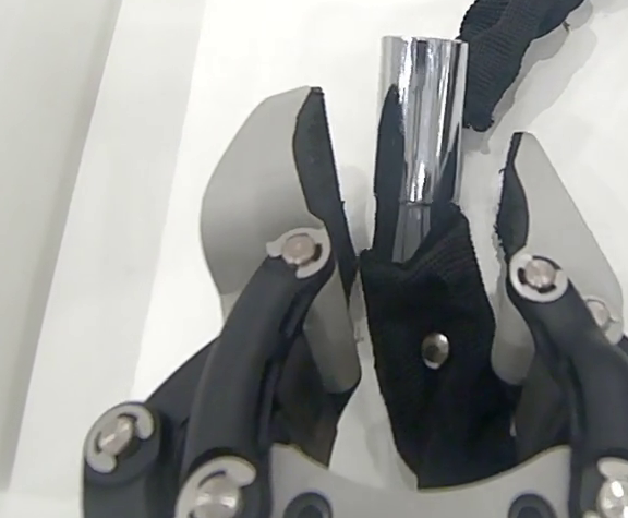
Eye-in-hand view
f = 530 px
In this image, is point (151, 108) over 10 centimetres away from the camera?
Yes

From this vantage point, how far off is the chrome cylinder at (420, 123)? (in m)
0.104

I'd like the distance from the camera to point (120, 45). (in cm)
17.1

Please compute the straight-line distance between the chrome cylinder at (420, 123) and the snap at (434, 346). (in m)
0.044

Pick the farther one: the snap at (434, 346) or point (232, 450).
snap at (434, 346)

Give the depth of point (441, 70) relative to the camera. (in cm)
10.2

